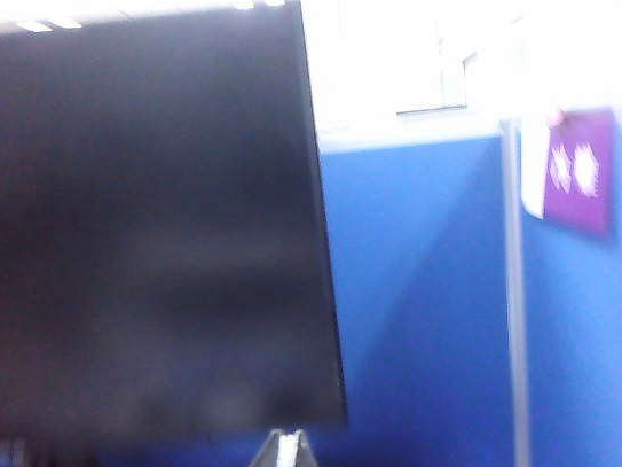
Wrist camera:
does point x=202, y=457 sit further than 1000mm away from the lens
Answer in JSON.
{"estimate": false}

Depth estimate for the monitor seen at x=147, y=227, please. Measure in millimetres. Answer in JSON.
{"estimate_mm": 455}

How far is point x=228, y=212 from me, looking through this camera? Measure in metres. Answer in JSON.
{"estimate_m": 0.45}

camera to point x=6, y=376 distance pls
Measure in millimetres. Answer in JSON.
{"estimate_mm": 486}

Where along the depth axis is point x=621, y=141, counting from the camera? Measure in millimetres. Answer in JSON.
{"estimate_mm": 389}

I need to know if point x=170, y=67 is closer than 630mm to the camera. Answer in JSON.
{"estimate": true}

